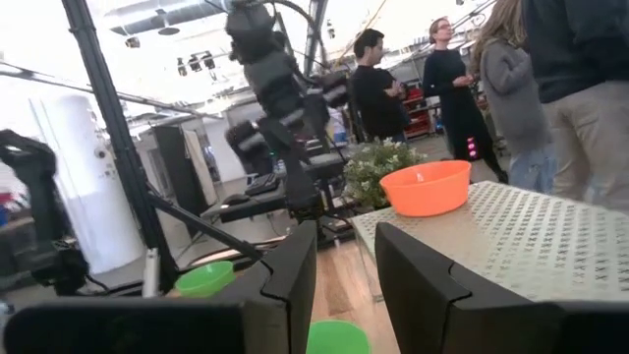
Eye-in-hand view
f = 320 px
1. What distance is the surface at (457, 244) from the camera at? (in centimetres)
approximately 29.7 cm
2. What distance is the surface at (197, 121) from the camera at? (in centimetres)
approximately 430.4 cm
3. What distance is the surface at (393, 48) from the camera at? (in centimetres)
approximately 432.6 cm
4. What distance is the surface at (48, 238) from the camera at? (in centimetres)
approximately 72.7 cm
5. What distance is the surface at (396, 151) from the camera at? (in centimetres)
approximately 67.9 cm
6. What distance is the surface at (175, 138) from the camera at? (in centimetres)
approximately 405.9 cm
